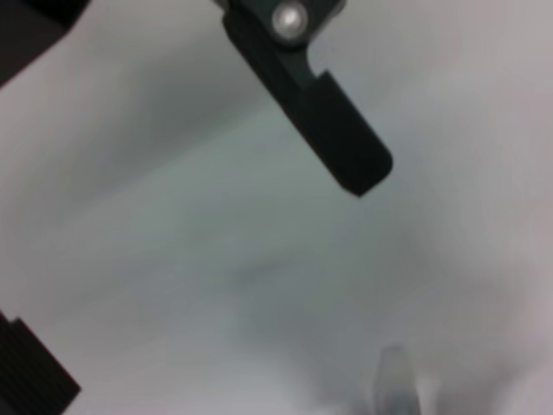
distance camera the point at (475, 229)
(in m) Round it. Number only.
0.19
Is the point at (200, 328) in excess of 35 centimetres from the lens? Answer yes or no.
no
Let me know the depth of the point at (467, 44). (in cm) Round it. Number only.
19
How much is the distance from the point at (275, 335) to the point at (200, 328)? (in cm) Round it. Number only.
3
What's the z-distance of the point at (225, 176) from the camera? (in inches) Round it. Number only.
8
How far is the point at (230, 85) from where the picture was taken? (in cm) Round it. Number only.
20
